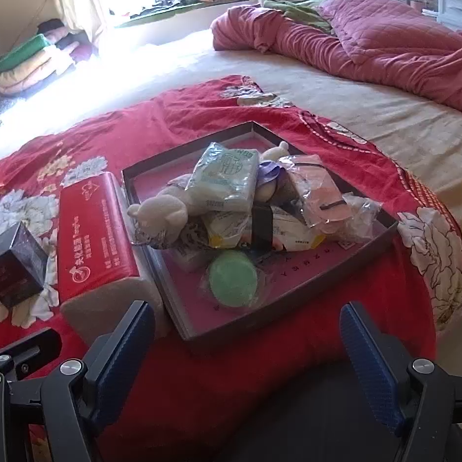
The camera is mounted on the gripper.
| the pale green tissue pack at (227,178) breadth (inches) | 2.2 |
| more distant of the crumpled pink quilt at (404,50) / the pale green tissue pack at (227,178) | crumpled pink quilt |
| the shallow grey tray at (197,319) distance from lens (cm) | 25.5 |
